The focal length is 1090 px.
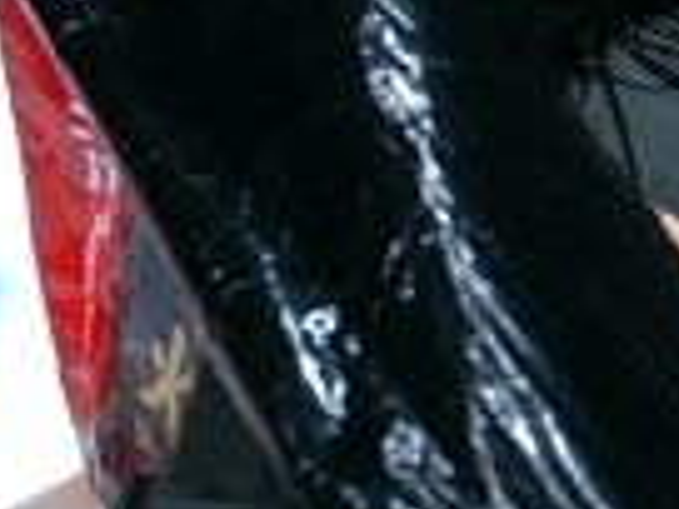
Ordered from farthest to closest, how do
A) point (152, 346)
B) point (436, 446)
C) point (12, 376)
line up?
point (12, 376) > point (152, 346) > point (436, 446)

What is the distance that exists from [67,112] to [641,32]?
6.278 ft

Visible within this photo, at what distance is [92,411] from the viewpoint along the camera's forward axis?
17.3 centimetres

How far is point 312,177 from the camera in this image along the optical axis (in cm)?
7.6

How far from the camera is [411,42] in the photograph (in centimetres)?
7.8

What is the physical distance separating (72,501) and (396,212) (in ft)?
0.588

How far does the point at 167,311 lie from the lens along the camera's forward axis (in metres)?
0.129

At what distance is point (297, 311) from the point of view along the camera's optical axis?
7.3cm

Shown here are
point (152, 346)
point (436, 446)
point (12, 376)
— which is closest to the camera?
point (436, 446)

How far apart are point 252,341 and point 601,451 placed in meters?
0.024

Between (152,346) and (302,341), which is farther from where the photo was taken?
(152,346)

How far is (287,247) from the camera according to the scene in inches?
2.94

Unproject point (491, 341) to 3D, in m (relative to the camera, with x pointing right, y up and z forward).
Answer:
(0.010, -0.006, 0.069)

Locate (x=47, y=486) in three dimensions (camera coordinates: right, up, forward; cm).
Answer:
(-6.2, -4.9, 22.7)

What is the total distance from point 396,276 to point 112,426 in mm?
105

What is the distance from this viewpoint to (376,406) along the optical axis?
0.069 metres

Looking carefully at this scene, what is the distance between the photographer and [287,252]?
7.5cm

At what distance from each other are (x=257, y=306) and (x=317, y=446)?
0.011 meters

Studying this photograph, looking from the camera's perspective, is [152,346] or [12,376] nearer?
[152,346]

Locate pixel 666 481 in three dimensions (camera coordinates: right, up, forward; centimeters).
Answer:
(2.0, -1.4, 6.6)

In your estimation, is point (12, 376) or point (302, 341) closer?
point (302, 341)

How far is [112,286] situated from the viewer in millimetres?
161

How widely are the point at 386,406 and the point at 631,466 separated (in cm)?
1.6
